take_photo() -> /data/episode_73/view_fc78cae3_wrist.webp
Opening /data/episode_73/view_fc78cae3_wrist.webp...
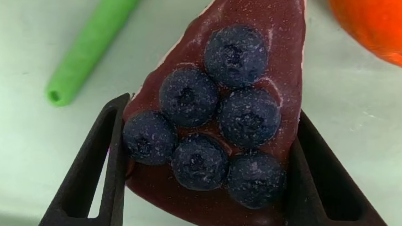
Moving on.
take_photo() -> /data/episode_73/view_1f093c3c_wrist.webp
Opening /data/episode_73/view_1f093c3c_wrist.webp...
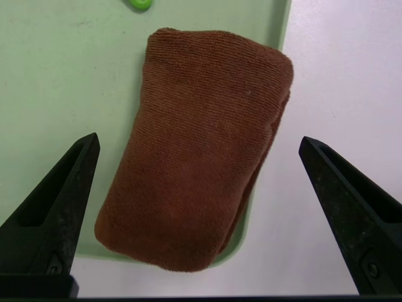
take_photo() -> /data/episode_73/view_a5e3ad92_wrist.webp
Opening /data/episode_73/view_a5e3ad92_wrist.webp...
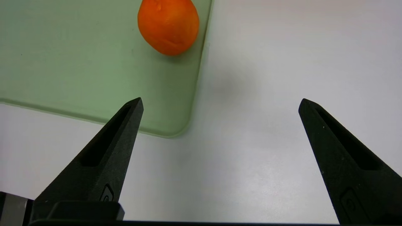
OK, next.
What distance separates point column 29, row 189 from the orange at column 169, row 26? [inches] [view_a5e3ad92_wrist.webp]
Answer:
13.1 in.
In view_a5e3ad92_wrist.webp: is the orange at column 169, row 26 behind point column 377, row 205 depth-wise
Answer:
Yes.
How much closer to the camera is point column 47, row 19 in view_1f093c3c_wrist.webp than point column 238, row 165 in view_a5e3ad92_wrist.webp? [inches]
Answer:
4.7 in.
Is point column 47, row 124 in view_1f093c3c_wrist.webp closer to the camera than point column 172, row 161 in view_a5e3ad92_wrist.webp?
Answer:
Yes.
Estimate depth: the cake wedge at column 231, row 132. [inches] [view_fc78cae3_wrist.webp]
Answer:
4.2 in.
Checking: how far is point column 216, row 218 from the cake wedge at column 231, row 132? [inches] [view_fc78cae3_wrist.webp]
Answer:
1.2 in.
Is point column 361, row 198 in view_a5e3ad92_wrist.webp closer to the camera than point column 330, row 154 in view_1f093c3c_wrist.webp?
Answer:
Yes.
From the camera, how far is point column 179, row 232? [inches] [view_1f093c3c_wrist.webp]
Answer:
5.5 in.
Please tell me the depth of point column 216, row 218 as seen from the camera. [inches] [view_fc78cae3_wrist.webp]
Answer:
4.6 in.
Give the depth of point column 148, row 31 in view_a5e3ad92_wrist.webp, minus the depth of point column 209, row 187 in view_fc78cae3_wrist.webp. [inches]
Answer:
4.8 in.
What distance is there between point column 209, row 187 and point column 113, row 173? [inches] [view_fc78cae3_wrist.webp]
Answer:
1.2 in.
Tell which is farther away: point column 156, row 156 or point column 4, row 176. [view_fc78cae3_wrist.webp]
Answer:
Point column 4, row 176.
